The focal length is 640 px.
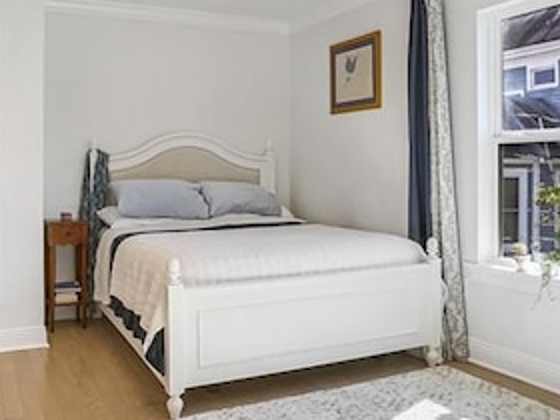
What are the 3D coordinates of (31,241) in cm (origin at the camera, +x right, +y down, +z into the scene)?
(-162, 20, 418)

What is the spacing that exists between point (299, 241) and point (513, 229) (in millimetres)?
1250

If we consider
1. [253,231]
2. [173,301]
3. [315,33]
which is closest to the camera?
[173,301]

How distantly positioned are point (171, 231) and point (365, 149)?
153 cm

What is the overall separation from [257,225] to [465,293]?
1562 millimetres

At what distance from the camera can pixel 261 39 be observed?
18.3ft

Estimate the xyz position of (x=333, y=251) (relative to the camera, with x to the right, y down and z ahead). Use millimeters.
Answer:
(283, 215, 3444)

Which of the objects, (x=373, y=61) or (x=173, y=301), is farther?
(x=373, y=61)

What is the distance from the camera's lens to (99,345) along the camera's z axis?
4226 millimetres

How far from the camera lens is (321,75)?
5.18 m

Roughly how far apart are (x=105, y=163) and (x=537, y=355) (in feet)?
10.8

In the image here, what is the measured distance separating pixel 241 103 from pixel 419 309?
2644 mm

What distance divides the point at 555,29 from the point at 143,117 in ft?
10.3

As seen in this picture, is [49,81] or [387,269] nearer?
[387,269]

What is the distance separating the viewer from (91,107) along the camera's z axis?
4.95 metres

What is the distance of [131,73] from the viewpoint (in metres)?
5.08

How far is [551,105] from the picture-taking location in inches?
136

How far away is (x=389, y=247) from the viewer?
3.62 metres

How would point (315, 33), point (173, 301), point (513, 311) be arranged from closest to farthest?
point (173, 301) < point (513, 311) < point (315, 33)

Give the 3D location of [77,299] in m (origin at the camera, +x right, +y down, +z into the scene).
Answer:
(-1.48, 0.64, 4.68)

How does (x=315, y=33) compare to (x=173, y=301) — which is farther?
(x=315, y=33)

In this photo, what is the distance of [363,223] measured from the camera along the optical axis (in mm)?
4756

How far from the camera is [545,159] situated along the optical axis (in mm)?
3504
